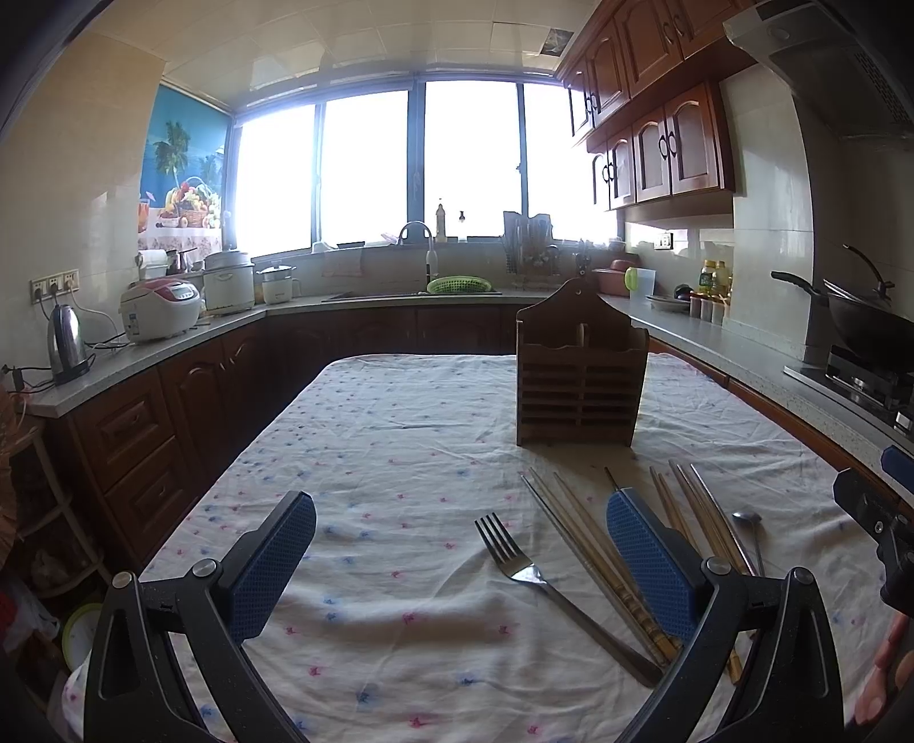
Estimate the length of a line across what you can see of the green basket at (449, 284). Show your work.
Physical size ~ 29.1 cm
Edges: (428, 285), (490, 285)
Size in pixels = 490 - 428 = 62 px
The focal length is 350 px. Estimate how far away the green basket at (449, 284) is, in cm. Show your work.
Depth = focal length * physical size / size in pixels = 350 * 29.1 / 62 = 164.3 cm
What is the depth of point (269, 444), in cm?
40.1
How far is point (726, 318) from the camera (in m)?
0.896
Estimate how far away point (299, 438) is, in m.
0.416
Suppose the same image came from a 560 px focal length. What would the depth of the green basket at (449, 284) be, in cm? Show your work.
Depth = focal length * physical size / size in pixels = 560 * 29.1 / 62 = 262.8 cm
